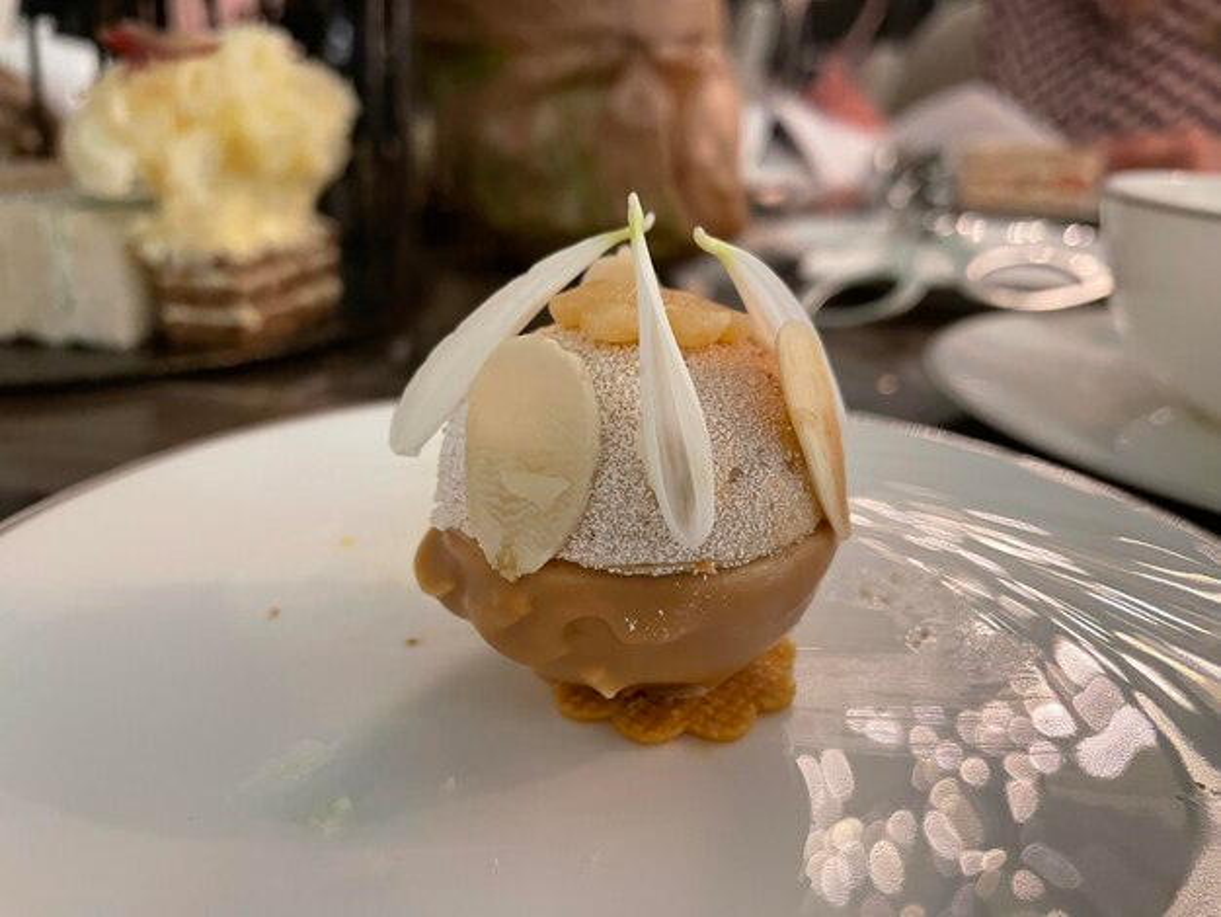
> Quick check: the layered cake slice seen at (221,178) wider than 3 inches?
No.
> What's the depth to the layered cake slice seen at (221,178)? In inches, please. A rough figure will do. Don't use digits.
Twelve inches.
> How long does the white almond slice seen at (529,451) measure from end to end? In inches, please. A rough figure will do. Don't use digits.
One inch.
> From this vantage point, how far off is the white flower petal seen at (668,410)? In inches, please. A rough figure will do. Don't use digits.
Seven inches.
